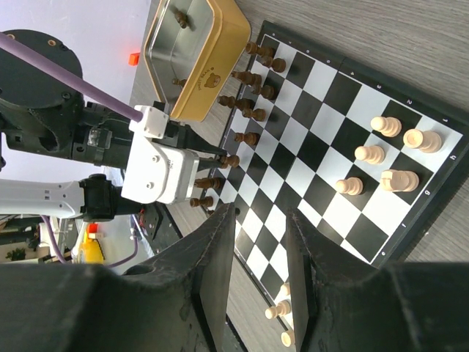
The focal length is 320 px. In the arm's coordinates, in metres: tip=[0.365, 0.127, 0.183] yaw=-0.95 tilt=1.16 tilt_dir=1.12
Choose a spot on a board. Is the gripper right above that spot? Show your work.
Board: at (335, 93)
Where the gripper would land: (403, 206)
Gap right in the picture ≈ -0.063 m
Gap up in the picture ≈ 0.106 m
Picture right, in the arm's axes = (cos(yaw), sin(yaw)) = (cos(-0.95), sin(-0.95)) = (0.582, -0.813)
Picture up, in the arm's axes = (-sin(yaw), cos(yaw)) = (0.813, 0.582)
Move = gap right × picture right + gap up × picture up = -0.063 × (0.582, -0.813) + 0.106 × (0.813, 0.582) = (0.050, 0.113) m
New position = tip + move = (0.365, 0.127) + (0.050, 0.113) = (0.415, 0.240) m
Length of the move = √(0.050² + 0.113²) = 0.124 m
Lined up (within 0.02 m)? 0.124 ≥ 0.02, so no
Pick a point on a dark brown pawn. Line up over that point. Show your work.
Dark brown pawn: at (277, 64)
Where the gripper would land: (403, 206)
Gap right in the picture ≈ -0.134 m
Gap up in the picture ≈ 0.155 m
Picture right, in the arm's axes = (cos(yaw), sin(yaw)) = (cos(-0.95), sin(-0.95)) = (0.582, -0.813)
Picture up, in the arm's axes = (-sin(yaw), cos(yaw)) = (0.813, 0.582)
Move = gap right × picture right + gap up × picture up = -0.134 × (0.582, -0.813) + 0.155 × (0.813, 0.582) = (0.048, 0.199) m
New position = tip + move = (0.365, 0.127) + (0.048, 0.199) = (0.413, 0.326) m
Length of the move = √(0.048² + 0.199²) = 0.205 m
Already lined up (within 0.02 m)? 0.205 ≥ 0.02, so no
